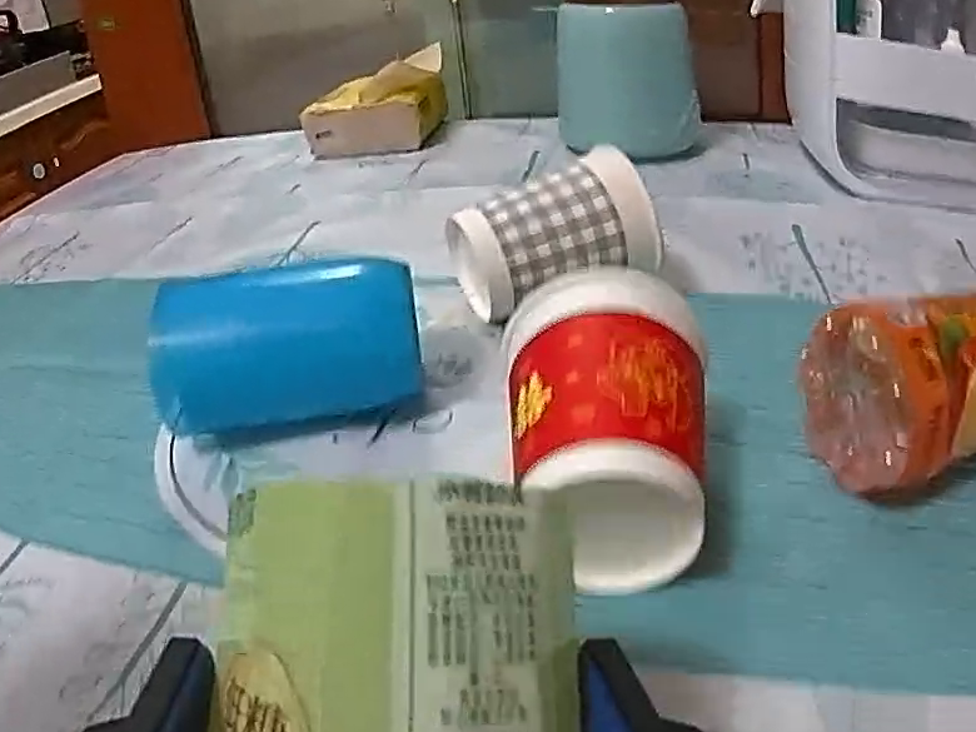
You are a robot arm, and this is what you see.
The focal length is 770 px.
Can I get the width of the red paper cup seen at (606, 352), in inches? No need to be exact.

2in

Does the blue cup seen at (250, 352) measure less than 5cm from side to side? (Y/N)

N

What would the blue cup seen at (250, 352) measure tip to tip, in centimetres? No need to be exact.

10cm

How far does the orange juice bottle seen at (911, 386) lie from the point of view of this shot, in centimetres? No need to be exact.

19cm

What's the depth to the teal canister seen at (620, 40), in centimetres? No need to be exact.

47cm

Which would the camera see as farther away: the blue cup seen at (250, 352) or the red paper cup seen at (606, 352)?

the blue cup

